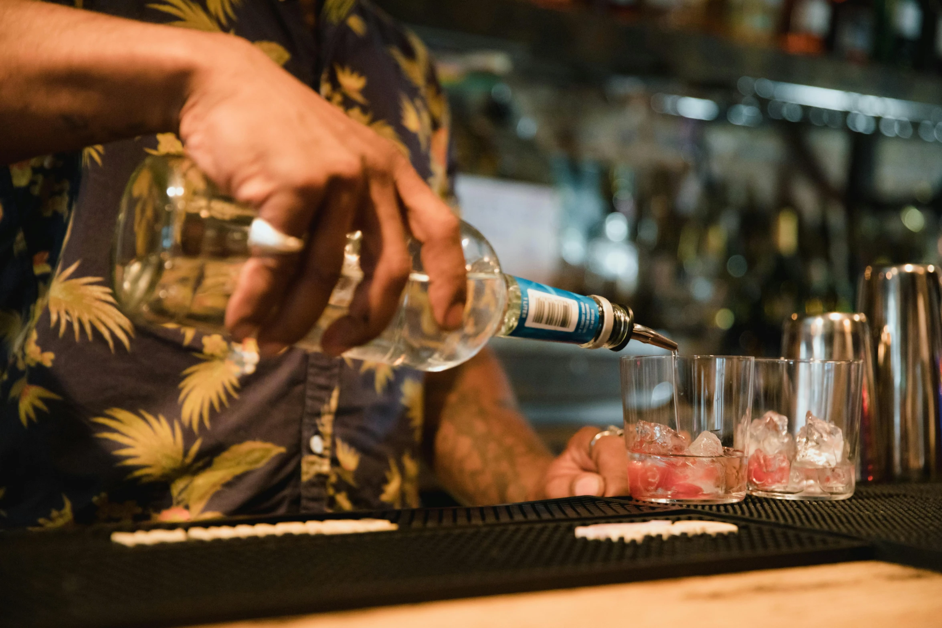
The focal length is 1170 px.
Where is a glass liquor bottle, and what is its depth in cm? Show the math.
Position in the image: (215, 247)
Endpoints: (117, 235), (674, 348)
Size in pixels = √((674 − 117)² + (348 − 235)²) = 568 px
Actual size ≈ 32.1 cm
Depth = focal length × actual size / size in pixels = 1170 × 32.1 / 568 = 66.1 cm
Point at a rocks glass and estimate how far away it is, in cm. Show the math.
Position in the image: (687, 427)
Endpoints: (685, 356), (690, 501)
Size in pixels = √((690 − 685)² + (501 − 356)²) = 145 px
Actual size ≈ 9.3 cm
Depth = focal length × actual size / size in pixels = 1170 × 9.3 / 145 = 75.0 cm
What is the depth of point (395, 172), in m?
0.624
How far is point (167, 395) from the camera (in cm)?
89.1
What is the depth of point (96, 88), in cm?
63.9
